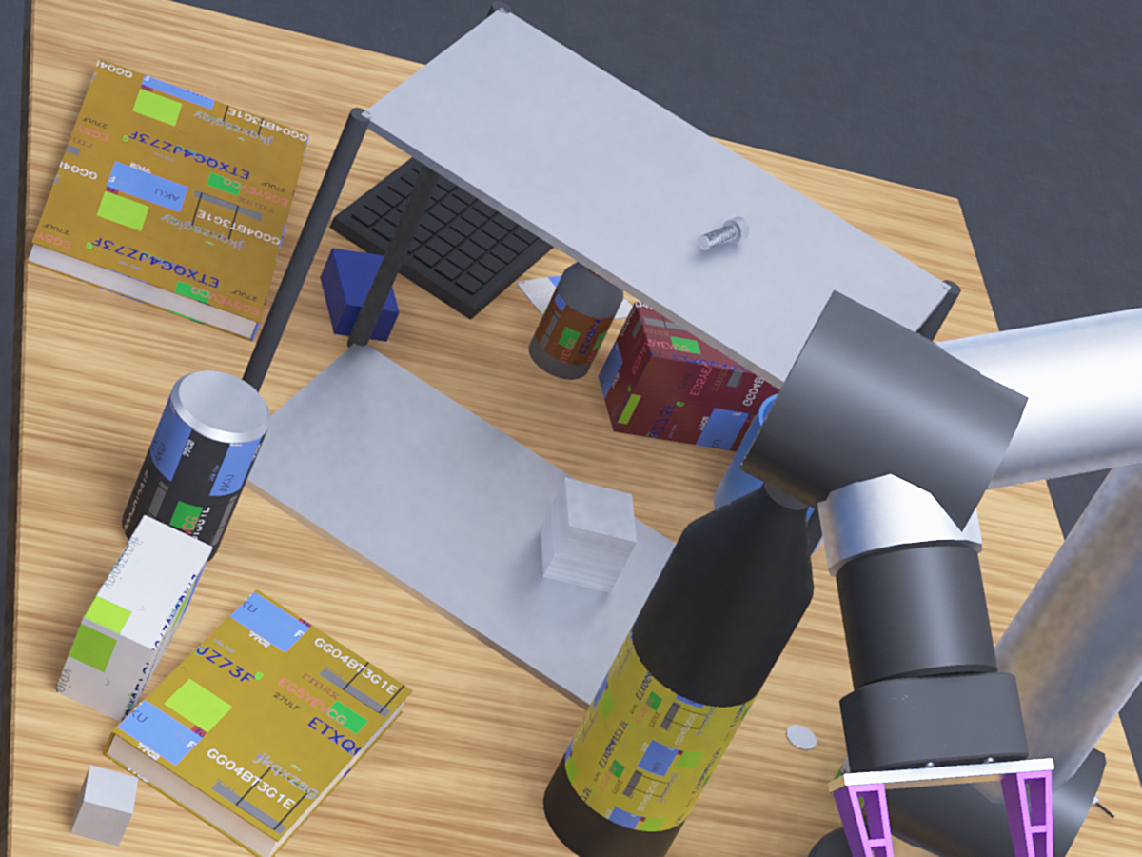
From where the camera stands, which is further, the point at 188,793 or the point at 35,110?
the point at 35,110

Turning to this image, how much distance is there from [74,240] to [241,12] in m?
1.691

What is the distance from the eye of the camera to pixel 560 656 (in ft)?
7.347

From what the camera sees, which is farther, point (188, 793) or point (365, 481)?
point (365, 481)

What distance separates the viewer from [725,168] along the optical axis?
7.191 ft

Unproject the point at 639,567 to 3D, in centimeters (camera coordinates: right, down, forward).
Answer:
(4.8, 9.7, 234.1)

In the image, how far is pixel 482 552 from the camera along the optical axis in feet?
7.512

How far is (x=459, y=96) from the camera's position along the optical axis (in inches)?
84.20

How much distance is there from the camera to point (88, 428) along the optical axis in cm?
224.6

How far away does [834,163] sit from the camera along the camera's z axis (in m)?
4.254

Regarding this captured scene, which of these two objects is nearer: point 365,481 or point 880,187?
point 365,481

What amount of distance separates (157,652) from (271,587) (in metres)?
0.161

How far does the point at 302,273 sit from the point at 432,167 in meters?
0.131

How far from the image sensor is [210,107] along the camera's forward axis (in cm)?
254.4

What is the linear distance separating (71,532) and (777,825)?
0.500m

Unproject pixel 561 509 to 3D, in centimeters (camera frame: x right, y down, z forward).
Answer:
(-0.7, 5.6, 229.3)

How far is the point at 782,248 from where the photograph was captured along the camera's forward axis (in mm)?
2145
